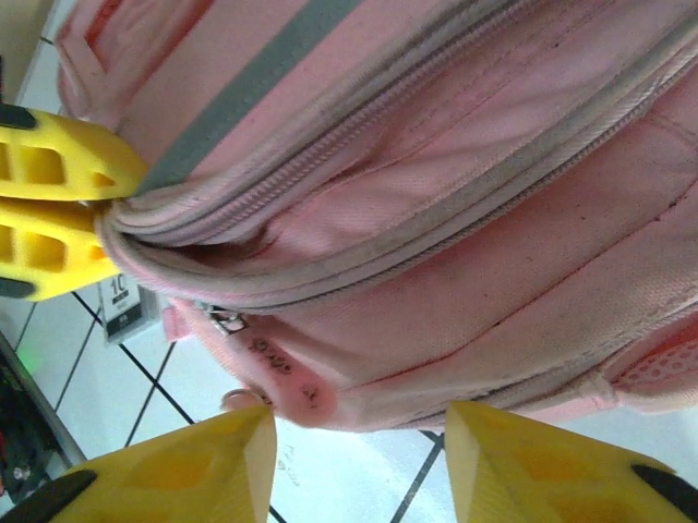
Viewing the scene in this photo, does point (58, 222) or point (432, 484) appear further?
point (432, 484)

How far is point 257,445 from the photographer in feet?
0.264

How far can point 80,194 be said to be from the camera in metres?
0.125

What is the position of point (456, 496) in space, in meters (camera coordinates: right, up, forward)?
(0.022, -0.046, 0.086)

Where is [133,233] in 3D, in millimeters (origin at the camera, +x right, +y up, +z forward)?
(-61, 9, 121)

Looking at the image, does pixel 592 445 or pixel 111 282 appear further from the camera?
pixel 111 282

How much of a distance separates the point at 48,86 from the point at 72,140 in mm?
467

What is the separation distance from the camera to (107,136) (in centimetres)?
14.2

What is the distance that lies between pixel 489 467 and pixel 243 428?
42 mm

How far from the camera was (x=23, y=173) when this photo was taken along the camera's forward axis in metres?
0.120

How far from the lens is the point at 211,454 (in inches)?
2.72

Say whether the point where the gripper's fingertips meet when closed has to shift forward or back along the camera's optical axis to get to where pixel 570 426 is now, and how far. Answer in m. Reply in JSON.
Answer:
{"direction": "forward", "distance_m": 0.098}

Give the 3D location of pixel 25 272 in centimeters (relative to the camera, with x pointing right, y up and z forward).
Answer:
(-9.5, -0.2, 12.5)

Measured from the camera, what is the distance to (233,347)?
12.2 centimetres

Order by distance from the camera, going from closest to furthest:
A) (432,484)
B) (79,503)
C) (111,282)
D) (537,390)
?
(79,503)
(537,390)
(432,484)
(111,282)

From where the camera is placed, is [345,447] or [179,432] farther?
[345,447]

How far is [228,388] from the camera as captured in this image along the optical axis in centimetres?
29.0

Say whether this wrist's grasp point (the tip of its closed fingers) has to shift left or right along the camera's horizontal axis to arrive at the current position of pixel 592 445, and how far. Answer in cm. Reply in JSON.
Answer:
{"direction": "right", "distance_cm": 3.7}

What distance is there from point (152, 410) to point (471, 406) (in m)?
0.307

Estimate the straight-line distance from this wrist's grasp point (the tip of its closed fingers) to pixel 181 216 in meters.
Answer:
0.070

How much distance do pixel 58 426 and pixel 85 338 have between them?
8.5 centimetres

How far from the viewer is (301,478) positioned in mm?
253

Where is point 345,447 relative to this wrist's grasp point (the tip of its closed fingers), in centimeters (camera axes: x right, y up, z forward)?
(-0.4, -6.8, 14.9)

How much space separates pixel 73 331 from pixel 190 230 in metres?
0.348

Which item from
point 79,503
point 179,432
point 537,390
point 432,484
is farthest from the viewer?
point 432,484

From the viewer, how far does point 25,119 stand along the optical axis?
0.119m

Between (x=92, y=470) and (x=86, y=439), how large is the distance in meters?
0.364
